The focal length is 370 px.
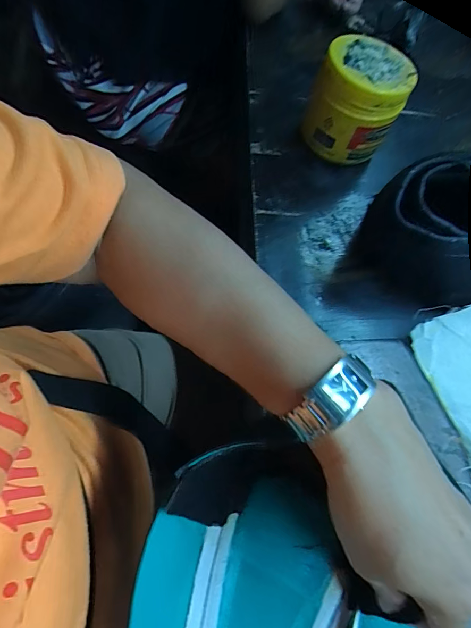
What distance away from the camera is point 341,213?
0.40 metres

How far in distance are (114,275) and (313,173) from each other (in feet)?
0.92

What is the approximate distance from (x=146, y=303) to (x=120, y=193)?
6.6 cm

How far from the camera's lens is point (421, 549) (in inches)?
6.57

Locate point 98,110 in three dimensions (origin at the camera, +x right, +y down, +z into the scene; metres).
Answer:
(-0.228, -0.340, 0.623)

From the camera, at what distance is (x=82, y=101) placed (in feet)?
2.09

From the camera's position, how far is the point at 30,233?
0.608 ft

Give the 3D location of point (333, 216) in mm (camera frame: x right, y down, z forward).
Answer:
(104, -104, 397)

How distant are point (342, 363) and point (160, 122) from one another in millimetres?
566

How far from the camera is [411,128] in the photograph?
0.47 m

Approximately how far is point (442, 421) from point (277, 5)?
521 millimetres

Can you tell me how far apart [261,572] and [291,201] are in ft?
1.09

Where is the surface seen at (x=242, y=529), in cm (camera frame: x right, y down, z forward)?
(0.5, 14.9, 25.9)

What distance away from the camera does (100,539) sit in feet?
0.89

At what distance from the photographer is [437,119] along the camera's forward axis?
1.536 feet

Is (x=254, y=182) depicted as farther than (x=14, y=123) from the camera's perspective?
Yes

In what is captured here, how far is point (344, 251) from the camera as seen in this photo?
0.39 meters

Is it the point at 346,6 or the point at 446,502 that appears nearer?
the point at 446,502

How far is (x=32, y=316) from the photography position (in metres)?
0.46

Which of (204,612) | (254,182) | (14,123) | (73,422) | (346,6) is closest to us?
(14,123)

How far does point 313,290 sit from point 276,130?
0.646 feet

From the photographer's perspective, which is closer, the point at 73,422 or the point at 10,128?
the point at 10,128

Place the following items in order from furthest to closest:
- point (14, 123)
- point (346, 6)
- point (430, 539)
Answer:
point (346, 6)
point (14, 123)
point (430, 539)
